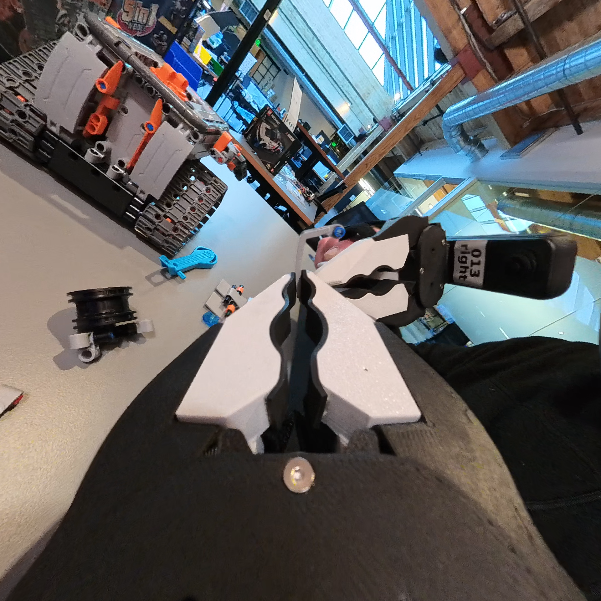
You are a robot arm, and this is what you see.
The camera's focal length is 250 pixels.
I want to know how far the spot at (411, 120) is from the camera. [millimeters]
3391 millimeters from the camera.
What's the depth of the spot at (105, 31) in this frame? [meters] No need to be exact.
Roughly 0.16 meters.
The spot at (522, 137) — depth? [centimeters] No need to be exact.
Roughly 345 centimeters.
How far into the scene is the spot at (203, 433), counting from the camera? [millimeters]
60 millimeters.
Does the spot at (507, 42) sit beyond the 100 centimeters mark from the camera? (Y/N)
Y
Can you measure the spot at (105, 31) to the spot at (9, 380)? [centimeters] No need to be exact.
My estimate is 21 centimeters.
